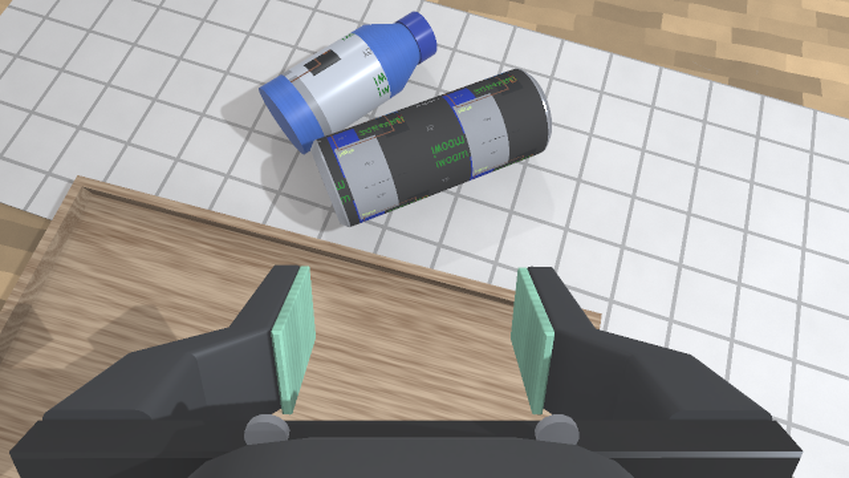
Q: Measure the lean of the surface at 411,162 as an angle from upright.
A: 54°
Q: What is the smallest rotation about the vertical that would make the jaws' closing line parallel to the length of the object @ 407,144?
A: 23°
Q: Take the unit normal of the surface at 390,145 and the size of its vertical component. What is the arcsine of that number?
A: 82°
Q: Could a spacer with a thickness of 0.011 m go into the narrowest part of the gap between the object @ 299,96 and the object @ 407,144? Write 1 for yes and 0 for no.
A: 0
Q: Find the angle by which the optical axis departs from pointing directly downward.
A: 19°
